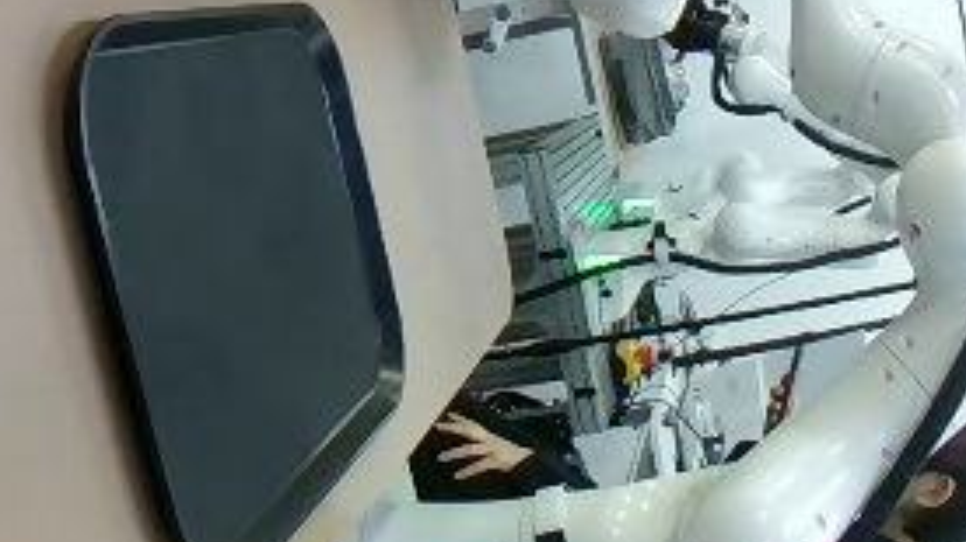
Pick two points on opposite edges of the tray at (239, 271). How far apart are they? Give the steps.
Real size ≈ 26.6 cm
Edge pixels: (183, 13), (297, 528)
Apparent size = √((297 - 183)² + (528 - 13)²) = 527 px
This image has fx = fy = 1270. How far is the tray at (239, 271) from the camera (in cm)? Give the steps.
Distance from the camera = focal length · real size / apparent size = 1270 · 26.6 / 527 = 64.1 cm
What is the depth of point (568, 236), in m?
2.841
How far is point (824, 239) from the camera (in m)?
2.392
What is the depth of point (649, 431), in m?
2.742
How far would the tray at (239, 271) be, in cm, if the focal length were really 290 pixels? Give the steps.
Distance from the camera = focal length · real size / apparent size = 290 · 26.6 / 527 = 14.6 cm
